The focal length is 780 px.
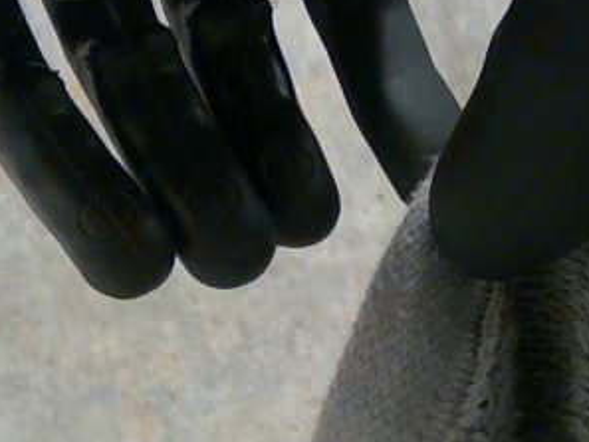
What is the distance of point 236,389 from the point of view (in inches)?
26.29

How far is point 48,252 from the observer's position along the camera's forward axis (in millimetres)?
647

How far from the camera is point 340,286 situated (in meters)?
0.68

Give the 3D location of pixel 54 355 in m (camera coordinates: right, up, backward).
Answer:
(-0.200, -0.113, -0.646)

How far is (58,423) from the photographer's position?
2.117ft

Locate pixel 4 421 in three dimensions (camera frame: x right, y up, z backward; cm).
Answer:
(-24.1, -16.7, -63.9)

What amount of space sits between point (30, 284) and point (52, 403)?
101 mm

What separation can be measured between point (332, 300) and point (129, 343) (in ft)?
0.58

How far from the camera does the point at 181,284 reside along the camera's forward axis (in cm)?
66.3

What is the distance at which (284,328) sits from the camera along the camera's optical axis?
0.68 meters

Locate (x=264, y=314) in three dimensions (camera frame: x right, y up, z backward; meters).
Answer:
(-0.026, -0.082, -0.673)

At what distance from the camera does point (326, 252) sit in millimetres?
683

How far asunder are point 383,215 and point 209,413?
0.23m

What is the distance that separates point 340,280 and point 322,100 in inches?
6.19

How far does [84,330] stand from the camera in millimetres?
651

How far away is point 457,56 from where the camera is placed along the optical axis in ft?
2.31
